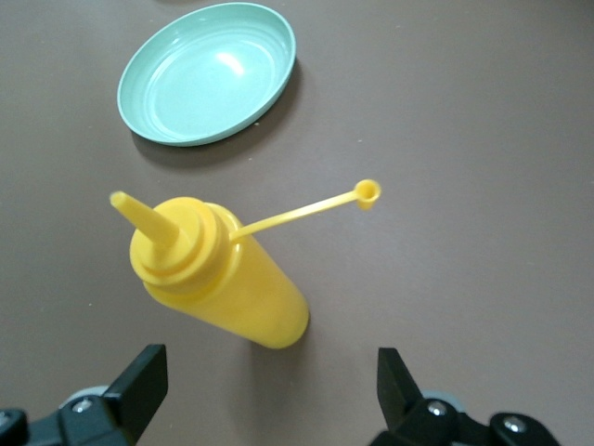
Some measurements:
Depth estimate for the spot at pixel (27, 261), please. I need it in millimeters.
approx. 347 mm
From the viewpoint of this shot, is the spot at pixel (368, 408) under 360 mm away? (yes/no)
yes
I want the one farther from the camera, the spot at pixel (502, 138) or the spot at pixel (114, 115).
the spot at pixel (114, 115)
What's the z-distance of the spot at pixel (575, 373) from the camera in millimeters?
approx. 212 mm
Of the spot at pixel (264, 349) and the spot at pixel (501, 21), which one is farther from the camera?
the spot at pixel (501, 21)
